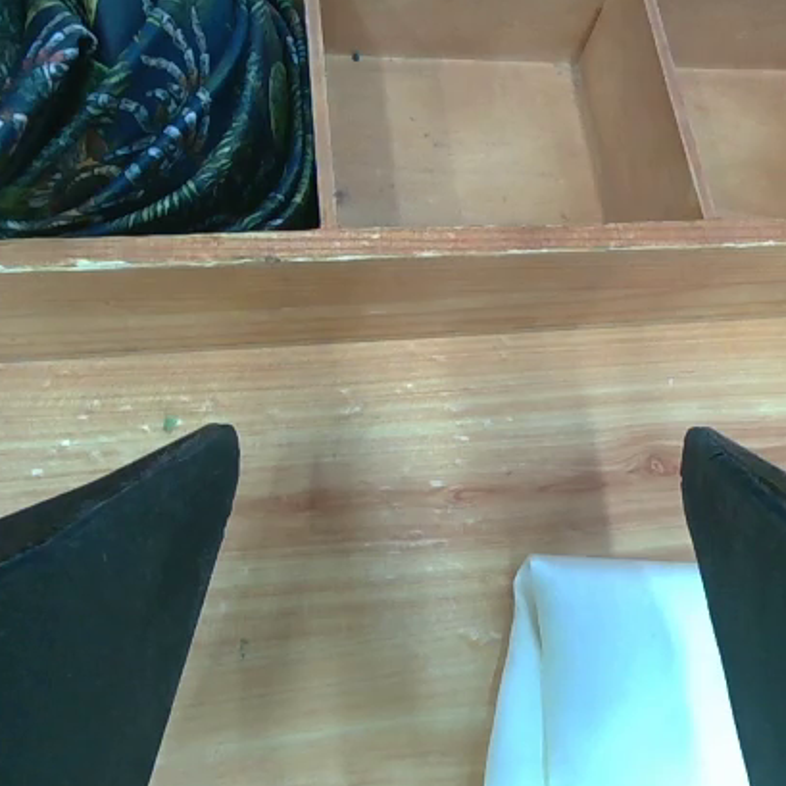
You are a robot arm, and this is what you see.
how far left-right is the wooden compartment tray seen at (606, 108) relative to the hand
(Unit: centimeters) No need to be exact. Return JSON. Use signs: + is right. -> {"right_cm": 4}
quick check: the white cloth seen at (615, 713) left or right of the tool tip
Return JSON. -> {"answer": "right"}
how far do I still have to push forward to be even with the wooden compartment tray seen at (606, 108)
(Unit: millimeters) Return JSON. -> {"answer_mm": 110}
